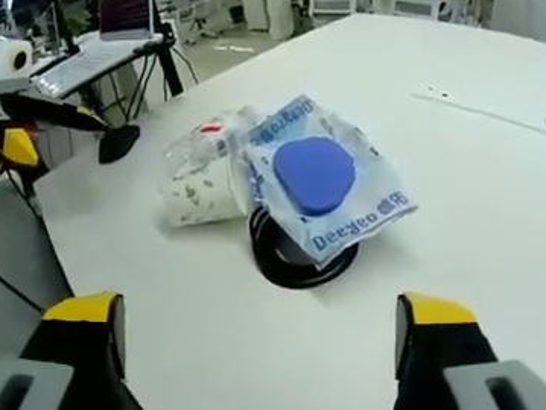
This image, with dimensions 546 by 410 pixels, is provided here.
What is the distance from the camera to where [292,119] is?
0.384 meters

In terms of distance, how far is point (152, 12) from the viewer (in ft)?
1.628

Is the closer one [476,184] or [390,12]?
[476,184]

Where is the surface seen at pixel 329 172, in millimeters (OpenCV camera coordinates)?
(57, -32, 316)

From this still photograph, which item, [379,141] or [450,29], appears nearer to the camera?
[379,141]

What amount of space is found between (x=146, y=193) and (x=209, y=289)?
0.634ft

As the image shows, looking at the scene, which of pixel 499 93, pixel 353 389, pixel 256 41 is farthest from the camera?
pixel 256 41

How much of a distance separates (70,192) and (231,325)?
1.221 feet

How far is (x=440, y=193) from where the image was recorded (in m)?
0.327

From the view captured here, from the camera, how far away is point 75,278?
0.317 m

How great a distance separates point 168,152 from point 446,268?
1.190ft

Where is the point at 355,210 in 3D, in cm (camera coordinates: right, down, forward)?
(7.3, 0.6, 27.8)

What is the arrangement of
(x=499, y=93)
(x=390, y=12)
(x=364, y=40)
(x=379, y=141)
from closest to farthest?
(x=379, y=141)
(x=499, y=93)
(x=364, y=40)
(x=390, y=12)

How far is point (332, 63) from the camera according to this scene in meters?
0.661

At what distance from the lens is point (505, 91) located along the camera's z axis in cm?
45.6

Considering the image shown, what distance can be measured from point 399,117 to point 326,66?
0.921 ft

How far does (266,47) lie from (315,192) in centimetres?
340.3

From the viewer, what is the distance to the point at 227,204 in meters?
0.317

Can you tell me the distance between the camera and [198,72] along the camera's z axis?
3.020 m

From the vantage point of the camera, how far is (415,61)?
60.3 cm

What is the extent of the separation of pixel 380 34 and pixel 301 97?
0.609 metres

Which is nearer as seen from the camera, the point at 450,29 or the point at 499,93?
the point at 499,93

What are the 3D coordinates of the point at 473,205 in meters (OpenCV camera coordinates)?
(0.219, 0.009, 0.302)
